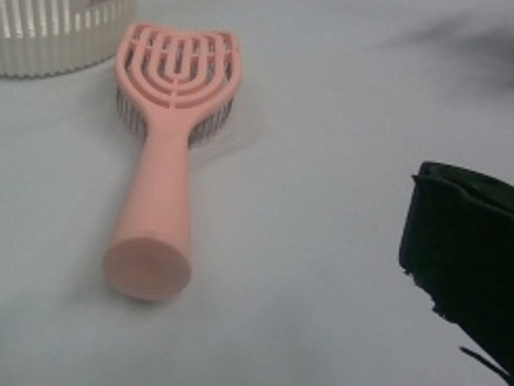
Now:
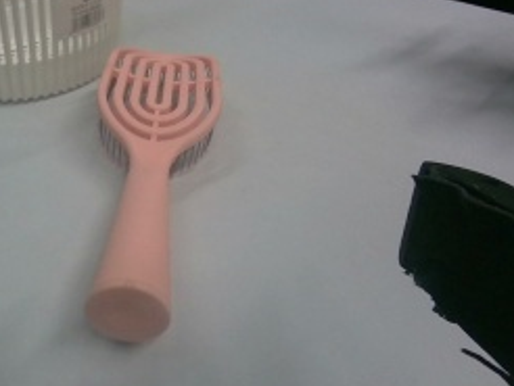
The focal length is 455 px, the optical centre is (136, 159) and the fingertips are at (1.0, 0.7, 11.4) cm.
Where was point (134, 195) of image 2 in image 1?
[152, 158]
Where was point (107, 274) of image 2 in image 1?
[127, 226]
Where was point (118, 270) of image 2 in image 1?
[137, 222]
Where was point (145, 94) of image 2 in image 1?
[163, 65]
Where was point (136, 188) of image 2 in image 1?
[155, 152]
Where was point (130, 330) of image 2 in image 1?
[150, 286]
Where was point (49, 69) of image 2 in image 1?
[66, 44]
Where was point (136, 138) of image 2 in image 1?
[155, 106]
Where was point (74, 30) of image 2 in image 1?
[91, 3]
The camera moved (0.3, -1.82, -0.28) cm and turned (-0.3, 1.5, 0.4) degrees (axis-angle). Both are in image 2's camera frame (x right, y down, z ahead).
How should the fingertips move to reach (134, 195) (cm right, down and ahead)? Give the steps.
Match in image 1: (152, 158)
Lens distortion: small
Corrected for the turn = (152, 158) rotated by (0.3, -1.5, -0.4) degrees = (140, 156)
Disparity in y = 156 - 195 = -39 px
Pixels from centre = 156 - 159 = -3 px
Depth = (focal length * move down - pixels from centre * move ahead) / disparity = (455 * (-1.82) - (-3) * (-0.28)) / (-39) = (-828.1 - 0.84) / (-39) = -828.94 / (-39) = 21.3 cm
Right of the camera = (x - centre x) * depth / focal length = (134 - 136) * 21.3 / 455 = -0.1 cm
Down from the camera = (y - centre y) * depth / focal length = (195 - 159) * 21.3 / 455 = 1.7 cm
From the fingertips = (right, down, depth) - fingertips = (-0.1, 1.7, 21.3) - (1.0, 0.7, 11.4) = (-1.1, 1.0, 9.9) cm
Between the fingers? no
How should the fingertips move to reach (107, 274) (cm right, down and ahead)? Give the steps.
Match in image 1: (127, 226)
Lens distortion: small
Corrected for the turn = (127, 226) rotated by (0.3, -1.5, -0.4) degrees = (116, 224)
Disparity in y = 224 - 274 = -50 px
Pixels from centre = 224 - 159 = 65 px
Depth = (focal length * move down - pixels from centre * move ahead) / disparity = (455 * (-1.82) - 65 * (-0.28)) / (-50) = (-828.1 - (-18.2)) / (-50) = -809.9 / (-50) = 16.2 cm
Right of the camera = (x - centre x) * depth / focal length = (107 - 136) * 16.2 / 455 = -1.0 cm
Down from the camera = (y - centre y) * depth / focal length = (274 - 159) * 16.2 / 455 = 4.1 cm
From the fingertips = (right, down, depth) - fingertips = (-1.0, 4.1, 16.2) - (1.0, 0.7, 11.4) = (-2.0, 3.4, 4.8) cm
Between the fingers? no
